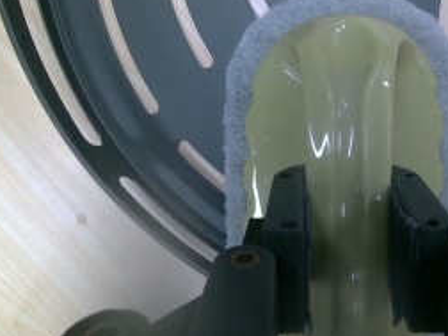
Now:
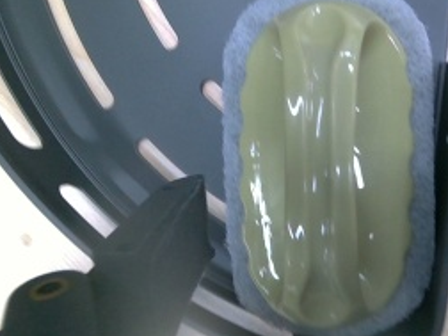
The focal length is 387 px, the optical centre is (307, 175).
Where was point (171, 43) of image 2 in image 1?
[208, 64]
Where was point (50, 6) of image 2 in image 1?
[107, 28]
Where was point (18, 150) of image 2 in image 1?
[86, 145]
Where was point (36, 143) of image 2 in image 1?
[97, 140]
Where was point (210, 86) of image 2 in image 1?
hidden
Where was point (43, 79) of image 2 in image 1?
[100, 87]
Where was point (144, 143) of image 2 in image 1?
[183, 143]
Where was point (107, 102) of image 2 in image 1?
[153, 108]
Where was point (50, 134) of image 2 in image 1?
[106, 133]
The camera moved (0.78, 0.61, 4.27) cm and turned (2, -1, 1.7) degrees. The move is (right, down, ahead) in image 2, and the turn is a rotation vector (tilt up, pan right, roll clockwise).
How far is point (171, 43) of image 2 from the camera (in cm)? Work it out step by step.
In image 1: (208, 64)
Lens distortion: small
With the camera's turn undone = (208, 64) rotated by (-2, 1, -1.7) degrees = (213, 82)
Parallax in x = 213 - 171 = 42 px
Pixels from centre = 213 - 307 = -94 px
Depth = (focal length × move right - pixels from centre × move ahead) / parallax = (387 × 0.78 - (-94) × 4.27) / 42 = (301.86 - (-401.38)) / 42 = 703.24 / 42 = 16.7 cm
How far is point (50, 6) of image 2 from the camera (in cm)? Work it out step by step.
In image 1: (107, 28)
Lens distortion: small
With the camera's turn undone = (107, 28) rotated by (-2, 1, -1.7) degrees = (114, 50)
Parallax in x = 114 - 50 = 64 px
Pixels from centre = 114 - 307 = -193 px
Depth = (focal length × move right - pixels from centre × move ahead) / parallax = (387 × 0.78 - (-193) × 4.27) / 64 = (301.86 - (-824.11)) / 64 = 1125.97 / 64 = 17.6 cm
